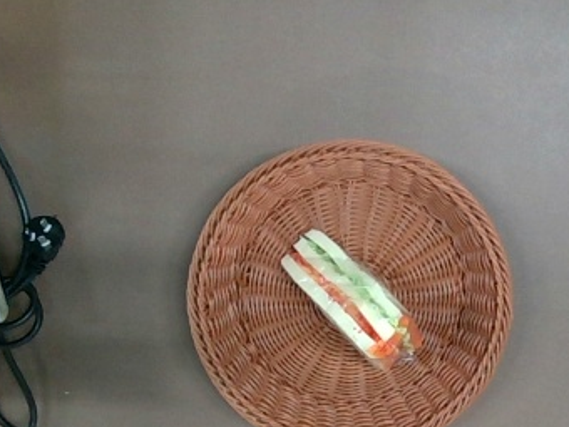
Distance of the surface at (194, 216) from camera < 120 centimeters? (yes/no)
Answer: yes
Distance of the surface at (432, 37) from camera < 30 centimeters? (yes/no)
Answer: no
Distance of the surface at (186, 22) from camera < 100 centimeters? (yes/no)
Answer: yes
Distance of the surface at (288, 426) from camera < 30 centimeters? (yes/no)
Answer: no
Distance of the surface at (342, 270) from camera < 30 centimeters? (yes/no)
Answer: no
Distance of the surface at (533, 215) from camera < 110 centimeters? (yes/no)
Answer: yes
